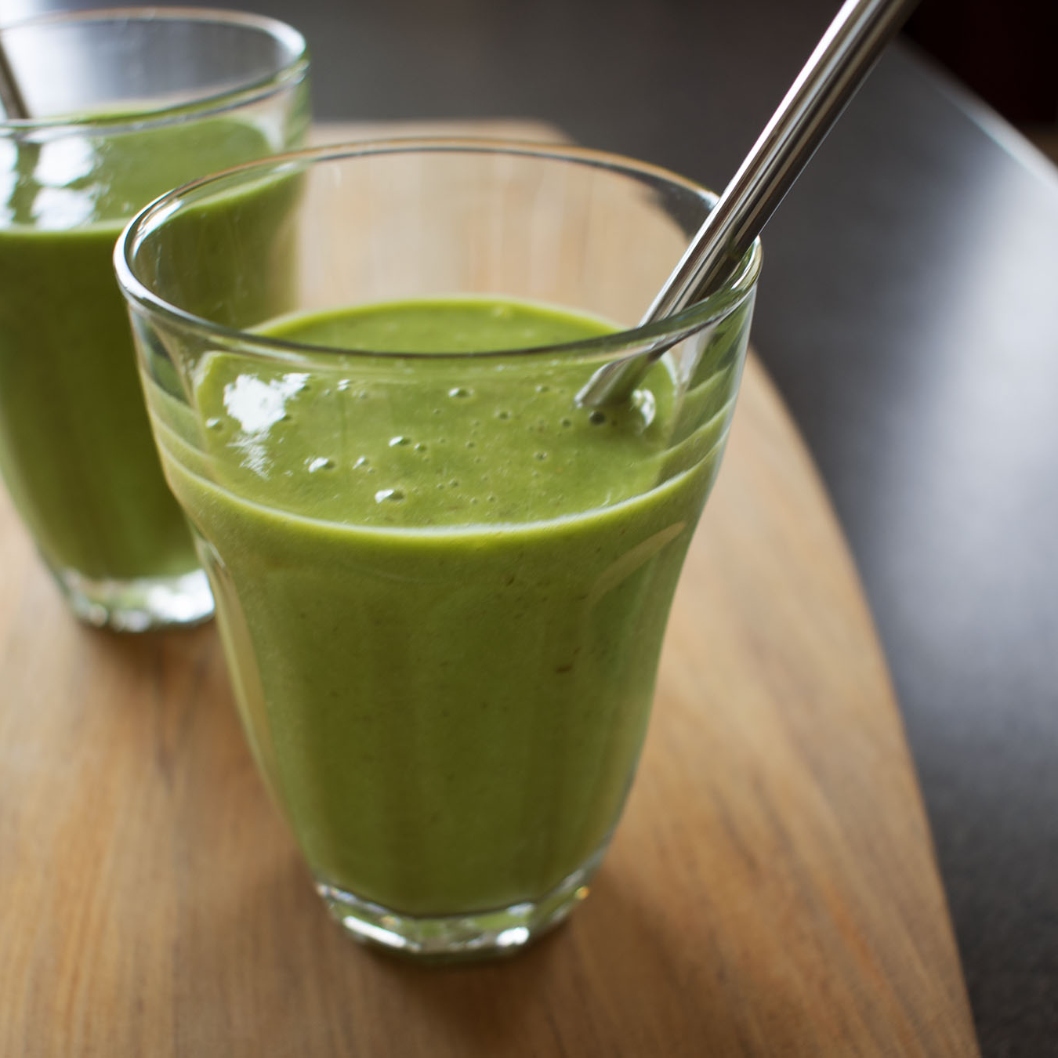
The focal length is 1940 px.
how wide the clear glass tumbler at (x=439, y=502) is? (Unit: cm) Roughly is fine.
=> 8 cm.
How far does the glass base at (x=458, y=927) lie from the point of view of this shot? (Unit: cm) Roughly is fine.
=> 32 cm.
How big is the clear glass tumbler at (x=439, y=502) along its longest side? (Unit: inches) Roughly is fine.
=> 5 in.
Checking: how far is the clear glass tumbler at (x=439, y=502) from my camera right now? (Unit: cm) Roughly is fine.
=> 27 cm.
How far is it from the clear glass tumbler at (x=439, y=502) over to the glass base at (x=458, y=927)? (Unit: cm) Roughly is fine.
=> 8 cm.
